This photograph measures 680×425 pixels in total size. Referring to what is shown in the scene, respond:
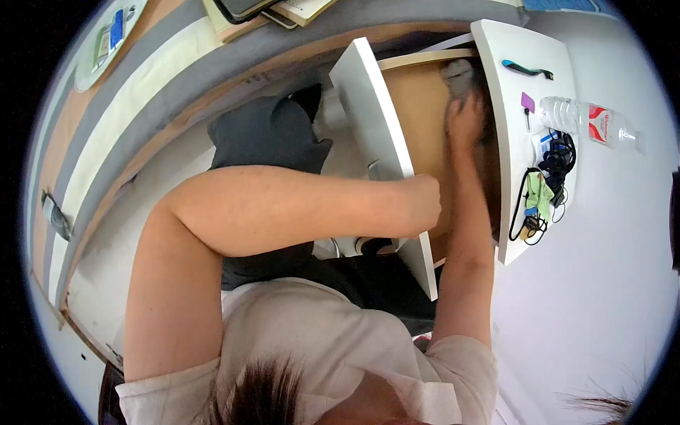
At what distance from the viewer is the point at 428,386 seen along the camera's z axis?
0.451 feet

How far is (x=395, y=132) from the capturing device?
9.31 inches

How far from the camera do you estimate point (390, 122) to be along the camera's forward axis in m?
0.229

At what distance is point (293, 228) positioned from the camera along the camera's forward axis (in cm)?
17.2

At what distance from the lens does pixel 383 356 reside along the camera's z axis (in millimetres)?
197

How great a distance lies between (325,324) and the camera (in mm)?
208

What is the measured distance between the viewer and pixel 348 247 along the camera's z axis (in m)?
0.860

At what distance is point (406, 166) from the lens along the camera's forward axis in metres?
0.256

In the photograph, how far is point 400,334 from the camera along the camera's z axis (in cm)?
22.8
